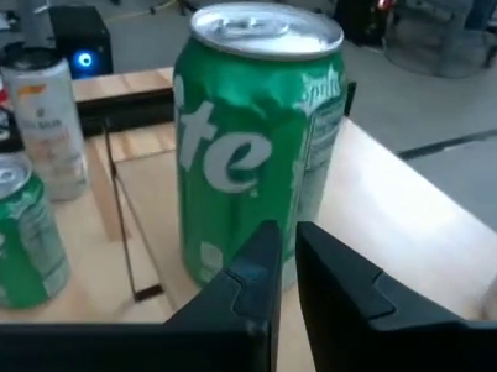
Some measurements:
[INFO] the Sprite can @ [255, 140] in-plane gripper correction: Left 1.3 centimeters; up 1.8 centimeters
[INFO] the Sprite can @ [255, 140] along-axis offset from fingertips: 3.9 centimeters
